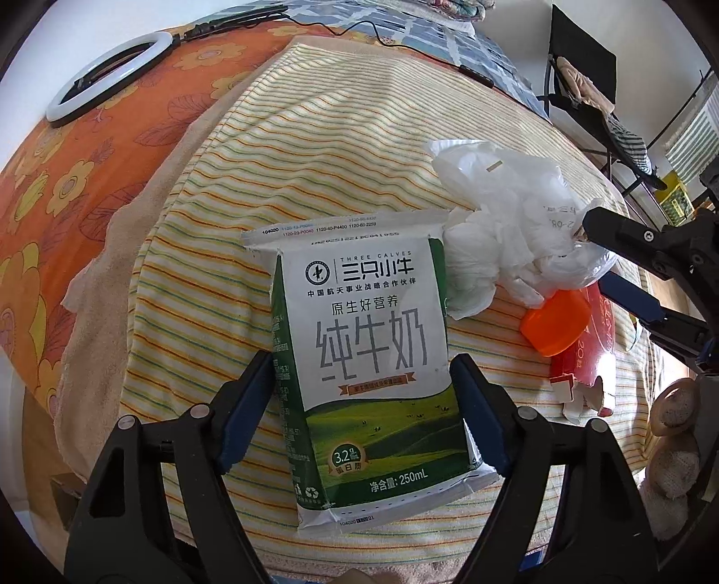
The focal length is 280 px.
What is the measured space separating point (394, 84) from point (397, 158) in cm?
11.9

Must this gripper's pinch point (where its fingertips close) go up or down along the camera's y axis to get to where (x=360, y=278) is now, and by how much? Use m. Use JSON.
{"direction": "up", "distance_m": 0.037}

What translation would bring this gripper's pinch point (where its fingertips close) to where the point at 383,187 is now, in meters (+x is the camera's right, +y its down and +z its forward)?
(0.015, -0.096, 0.039)

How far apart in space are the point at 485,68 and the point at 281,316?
75.6 cm

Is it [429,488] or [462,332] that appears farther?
[462,332]

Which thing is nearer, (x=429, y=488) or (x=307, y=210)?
(x=429, y=488)

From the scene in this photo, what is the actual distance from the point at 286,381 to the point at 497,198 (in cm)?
12.8

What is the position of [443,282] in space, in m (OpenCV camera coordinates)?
(0.034, 0.000, 0.110)

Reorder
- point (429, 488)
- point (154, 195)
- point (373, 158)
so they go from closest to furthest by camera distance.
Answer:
point (429, 488), point (154, 195), point (373, 158)

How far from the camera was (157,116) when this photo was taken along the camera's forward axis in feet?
0.589

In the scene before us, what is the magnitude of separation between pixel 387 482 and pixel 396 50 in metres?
0.529

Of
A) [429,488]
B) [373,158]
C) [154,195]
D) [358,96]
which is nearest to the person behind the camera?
[429,488]

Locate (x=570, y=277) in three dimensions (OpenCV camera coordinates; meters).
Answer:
(0.099, -0.003, 0.103)

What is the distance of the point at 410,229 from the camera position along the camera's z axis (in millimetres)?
115

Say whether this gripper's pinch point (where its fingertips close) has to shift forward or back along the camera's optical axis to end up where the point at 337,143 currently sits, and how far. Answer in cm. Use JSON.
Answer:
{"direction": "forward", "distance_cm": 4.7}

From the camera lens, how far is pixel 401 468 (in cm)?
8.9

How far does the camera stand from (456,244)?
115 mm

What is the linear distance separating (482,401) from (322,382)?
5.6 cm

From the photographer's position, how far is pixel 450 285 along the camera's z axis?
0.123 meters

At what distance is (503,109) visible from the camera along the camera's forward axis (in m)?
0.278

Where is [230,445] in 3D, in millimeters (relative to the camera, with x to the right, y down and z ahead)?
(-37, 46, 63)

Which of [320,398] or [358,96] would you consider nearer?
[320,398]

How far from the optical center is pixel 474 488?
0.090m

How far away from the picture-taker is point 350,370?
0.099 m

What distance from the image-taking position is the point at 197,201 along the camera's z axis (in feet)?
0.442

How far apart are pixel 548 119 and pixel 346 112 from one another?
22.52 inches

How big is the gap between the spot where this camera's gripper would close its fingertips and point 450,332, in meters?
0.051
